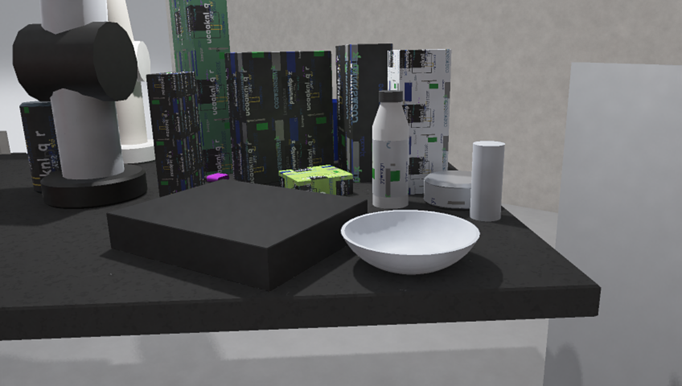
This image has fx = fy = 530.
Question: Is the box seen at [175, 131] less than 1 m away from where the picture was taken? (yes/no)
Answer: yes

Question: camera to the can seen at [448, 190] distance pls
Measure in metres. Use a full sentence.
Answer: The camera depth at the can seen at [448, 190] is 0.651 m.

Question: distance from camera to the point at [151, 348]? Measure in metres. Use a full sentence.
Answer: From the lens, the point at [151, 348] is about 1.746 m away.

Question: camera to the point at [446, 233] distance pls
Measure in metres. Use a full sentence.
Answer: The z-distance from the camera to the point at [446, 233] is 0.525 m.

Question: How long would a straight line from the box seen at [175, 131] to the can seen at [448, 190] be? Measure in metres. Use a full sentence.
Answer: Measured point to point, the box seen at [175, 131] and the can seen at [448, 190] are 0.348 m apart.

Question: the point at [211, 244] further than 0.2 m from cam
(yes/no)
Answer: yes

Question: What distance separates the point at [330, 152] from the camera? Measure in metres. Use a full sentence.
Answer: From the viewpoint of this photo, the point at [330, 152] is 0.877 m away.

